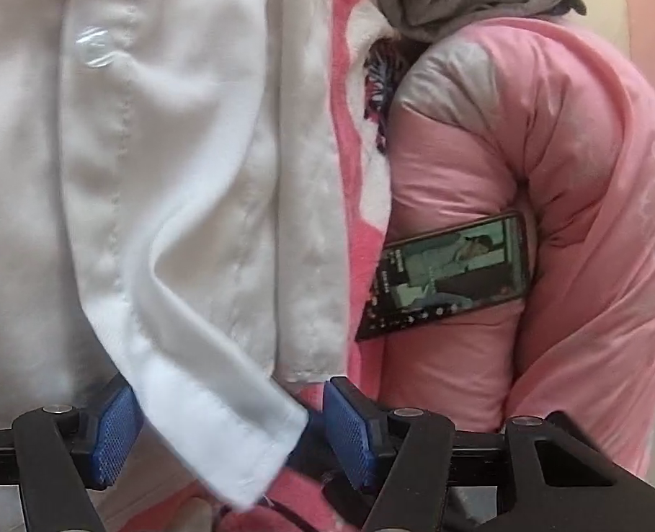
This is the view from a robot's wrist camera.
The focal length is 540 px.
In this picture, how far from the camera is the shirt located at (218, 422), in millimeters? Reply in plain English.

Depth: 155 mm.

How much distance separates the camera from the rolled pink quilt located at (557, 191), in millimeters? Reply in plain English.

About 432 mm from the camera.

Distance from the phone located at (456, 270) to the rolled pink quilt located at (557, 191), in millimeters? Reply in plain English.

I get 114 mm.

